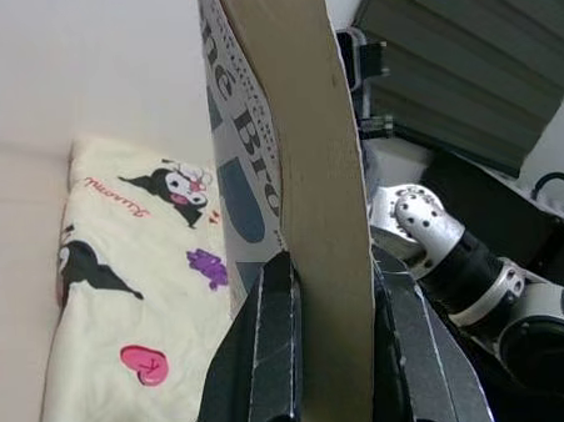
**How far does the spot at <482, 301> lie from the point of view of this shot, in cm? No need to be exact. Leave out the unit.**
37

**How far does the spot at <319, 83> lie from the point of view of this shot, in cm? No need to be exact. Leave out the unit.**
8

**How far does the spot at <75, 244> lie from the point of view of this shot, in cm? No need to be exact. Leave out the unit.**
75

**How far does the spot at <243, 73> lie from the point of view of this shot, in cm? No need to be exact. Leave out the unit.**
10

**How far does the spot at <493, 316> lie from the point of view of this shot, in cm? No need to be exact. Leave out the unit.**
37

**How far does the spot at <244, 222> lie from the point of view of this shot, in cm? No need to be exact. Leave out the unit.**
14

